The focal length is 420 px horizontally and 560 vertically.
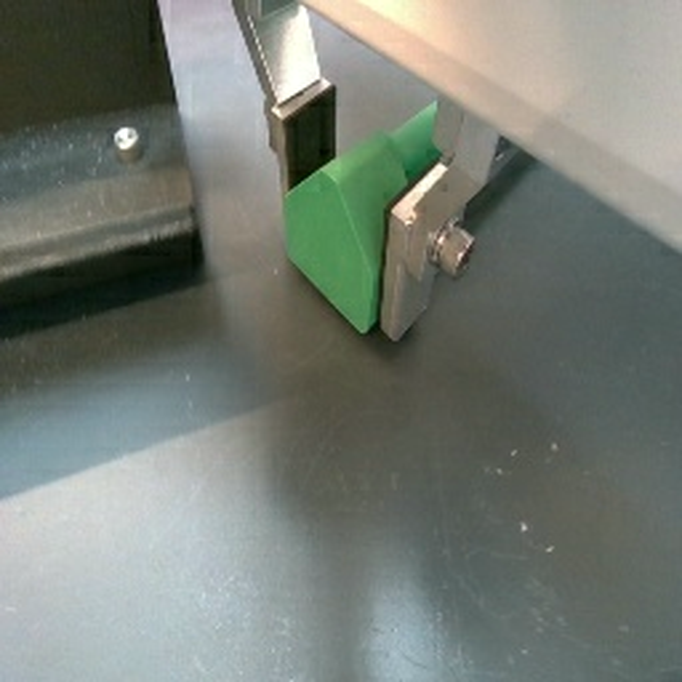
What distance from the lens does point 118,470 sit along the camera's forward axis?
11.8 cm

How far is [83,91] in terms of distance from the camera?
175 millimetres

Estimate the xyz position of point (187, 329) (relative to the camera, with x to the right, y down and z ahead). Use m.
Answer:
(-0.050, -0.003, 0.142)

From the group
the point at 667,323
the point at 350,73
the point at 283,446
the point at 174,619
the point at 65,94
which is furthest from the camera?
the point at 350,73

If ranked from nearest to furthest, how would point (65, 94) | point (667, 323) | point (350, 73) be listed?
point (667, 323) < point (65, 94) < point (350, 73)

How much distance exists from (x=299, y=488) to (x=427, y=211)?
0.068 m

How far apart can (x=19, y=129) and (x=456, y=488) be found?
204mm

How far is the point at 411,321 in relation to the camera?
139 millimetres

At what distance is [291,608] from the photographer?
0.342ft

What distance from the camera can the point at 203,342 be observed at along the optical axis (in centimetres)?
14.0

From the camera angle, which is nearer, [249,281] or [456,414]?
[456,414]

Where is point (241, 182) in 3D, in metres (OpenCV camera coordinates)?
(-0.040, -0.051, 0.179)

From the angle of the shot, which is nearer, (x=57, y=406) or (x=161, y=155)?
(x=57, y=406)

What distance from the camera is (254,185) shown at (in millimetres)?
178

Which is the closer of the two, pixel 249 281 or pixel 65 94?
pixel 249 281

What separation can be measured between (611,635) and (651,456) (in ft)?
0.153

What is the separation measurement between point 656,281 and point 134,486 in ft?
0.644

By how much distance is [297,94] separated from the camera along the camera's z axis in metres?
0.136

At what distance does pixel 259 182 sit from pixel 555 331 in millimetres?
126

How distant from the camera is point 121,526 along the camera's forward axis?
11.1cm

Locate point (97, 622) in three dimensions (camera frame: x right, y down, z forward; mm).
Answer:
(-58, 52, 101)

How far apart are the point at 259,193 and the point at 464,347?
9.6cm

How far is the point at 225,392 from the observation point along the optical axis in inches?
5.17
